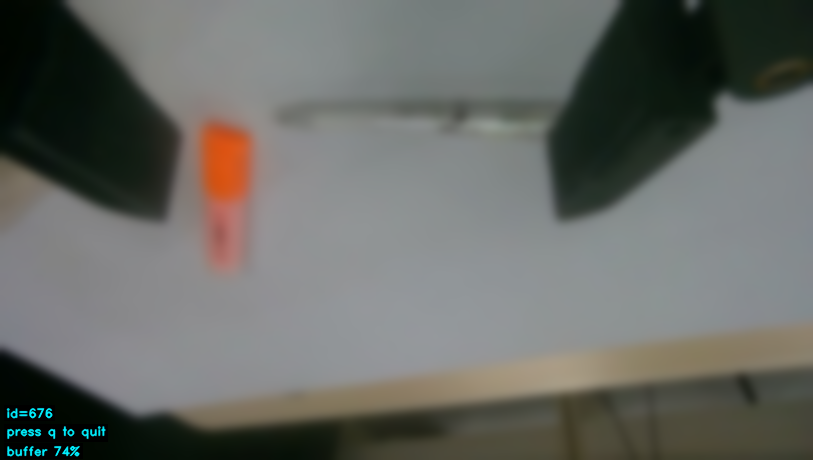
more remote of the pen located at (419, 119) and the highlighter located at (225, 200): The highlighter
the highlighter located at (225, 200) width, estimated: 0.9 inches
